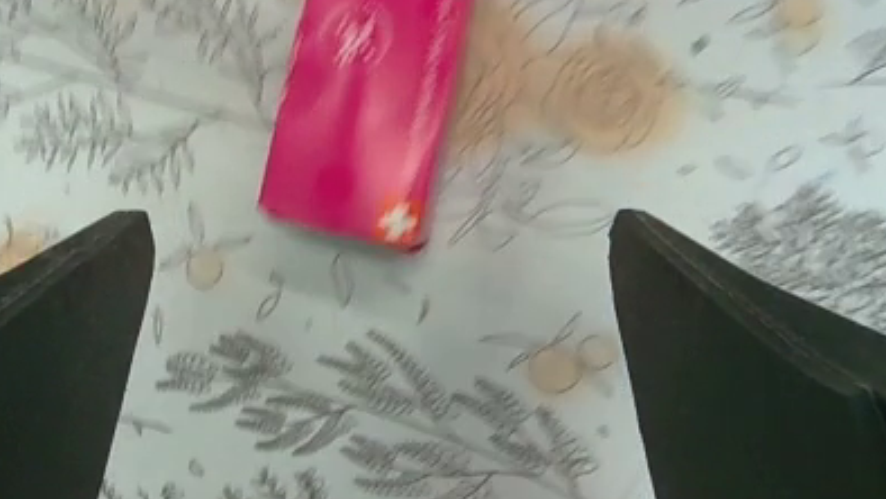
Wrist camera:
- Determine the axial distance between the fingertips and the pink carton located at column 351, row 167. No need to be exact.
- Approx. 0.03 meters.
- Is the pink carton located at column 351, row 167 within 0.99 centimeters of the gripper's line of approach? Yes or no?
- no
